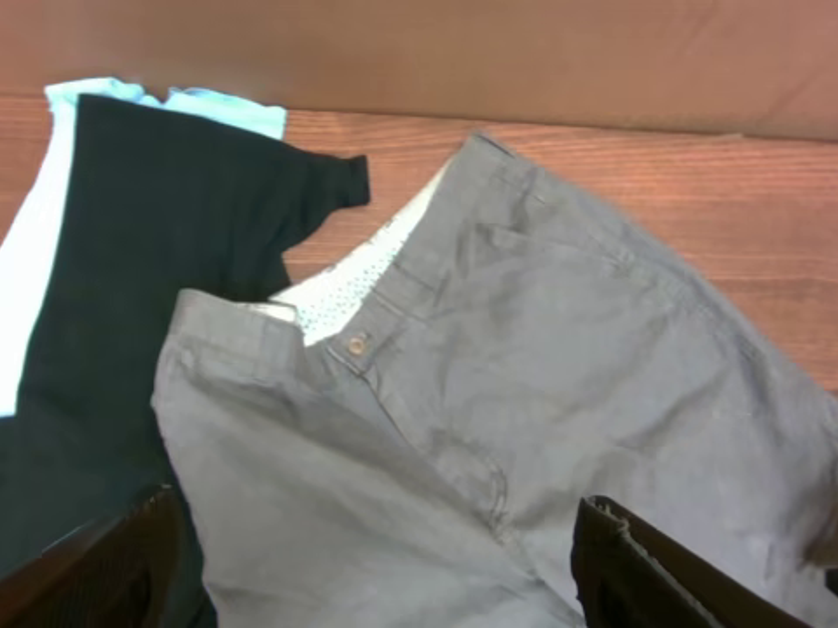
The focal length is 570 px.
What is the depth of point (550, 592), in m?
0.465
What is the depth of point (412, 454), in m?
0.489
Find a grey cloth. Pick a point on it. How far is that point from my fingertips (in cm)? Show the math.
Where the fingertips would meet: at (374, 516), depth: about 9.5 cm
Grey cloth: at (545, 374), depth: about 51.4 cm
Ahead = object depth - fingertip depth = 51.4 - 9.5 = 41.9 cm
Right of the fingertips: about 15.1 cm
Down from the fingertips: about 1.9 cm
Total distance = sqrt(ahead^2 + right^2 + down^2) = sqrt(41.9^2 + 15.1^2 + 1.9^2) = 44.6 cm
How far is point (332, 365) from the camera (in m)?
0.506
